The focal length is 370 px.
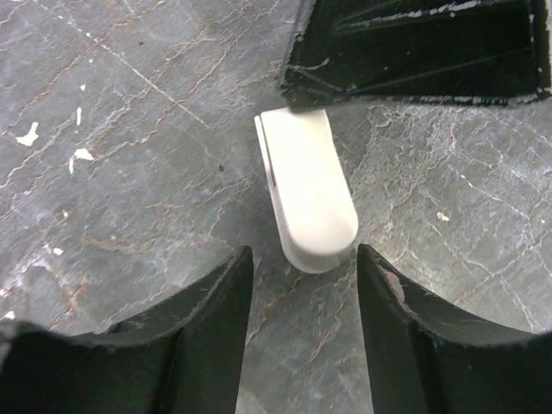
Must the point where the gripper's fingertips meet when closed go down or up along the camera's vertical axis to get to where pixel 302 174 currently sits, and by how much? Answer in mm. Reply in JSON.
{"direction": "up", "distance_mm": 30}

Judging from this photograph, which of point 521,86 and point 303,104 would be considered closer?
point 521,86

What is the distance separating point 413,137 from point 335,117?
0.118 feet

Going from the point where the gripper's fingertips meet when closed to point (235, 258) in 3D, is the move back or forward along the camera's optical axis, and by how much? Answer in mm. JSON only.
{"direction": "back", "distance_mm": 21}

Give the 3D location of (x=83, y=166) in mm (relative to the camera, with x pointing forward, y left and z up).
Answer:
(167, 82, 18)

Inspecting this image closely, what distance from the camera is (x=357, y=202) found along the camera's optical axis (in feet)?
0.521

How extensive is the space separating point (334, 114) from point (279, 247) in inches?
2.48

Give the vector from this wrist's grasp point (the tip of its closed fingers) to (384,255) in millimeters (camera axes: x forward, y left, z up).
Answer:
(7, -35, -2)

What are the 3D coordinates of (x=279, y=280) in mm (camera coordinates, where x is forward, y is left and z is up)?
(157, -2, -31)

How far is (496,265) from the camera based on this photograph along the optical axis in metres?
0.152

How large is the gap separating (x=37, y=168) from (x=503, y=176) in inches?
7.98

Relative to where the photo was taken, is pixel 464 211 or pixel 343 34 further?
pixel 464 211

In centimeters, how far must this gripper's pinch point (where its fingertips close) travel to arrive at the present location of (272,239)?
1.7

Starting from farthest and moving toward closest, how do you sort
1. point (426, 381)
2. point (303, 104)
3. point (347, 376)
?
1. point (347, 376)
2. point (303, 104)
3. point (426, 381)

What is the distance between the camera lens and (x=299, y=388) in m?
0.151

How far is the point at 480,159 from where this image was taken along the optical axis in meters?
0.158

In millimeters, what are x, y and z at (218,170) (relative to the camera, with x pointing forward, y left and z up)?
(164, 24, 16)

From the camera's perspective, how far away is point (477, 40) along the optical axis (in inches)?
3.23

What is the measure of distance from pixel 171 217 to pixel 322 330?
0.260 feet

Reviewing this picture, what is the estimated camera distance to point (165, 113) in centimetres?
16.8

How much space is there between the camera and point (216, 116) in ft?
0.546

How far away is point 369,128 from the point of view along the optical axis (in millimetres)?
162

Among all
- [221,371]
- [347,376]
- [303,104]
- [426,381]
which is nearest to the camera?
[426,381]

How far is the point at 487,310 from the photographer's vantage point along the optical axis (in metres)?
0.150

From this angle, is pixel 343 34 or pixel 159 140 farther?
pixel 159 140

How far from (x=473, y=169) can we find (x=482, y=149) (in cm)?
1.0

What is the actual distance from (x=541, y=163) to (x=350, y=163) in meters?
0.086
